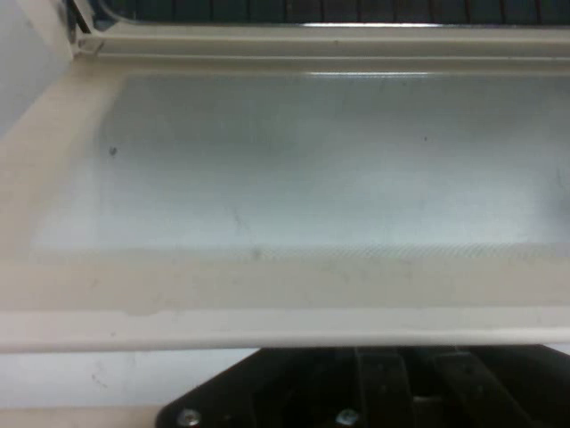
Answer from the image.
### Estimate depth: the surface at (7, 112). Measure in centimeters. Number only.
36.4

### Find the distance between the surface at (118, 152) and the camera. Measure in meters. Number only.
0.359

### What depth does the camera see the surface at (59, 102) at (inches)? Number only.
14.4

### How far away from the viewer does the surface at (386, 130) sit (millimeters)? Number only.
369

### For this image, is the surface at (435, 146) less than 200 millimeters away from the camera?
No.

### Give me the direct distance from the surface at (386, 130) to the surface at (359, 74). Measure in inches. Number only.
1.8

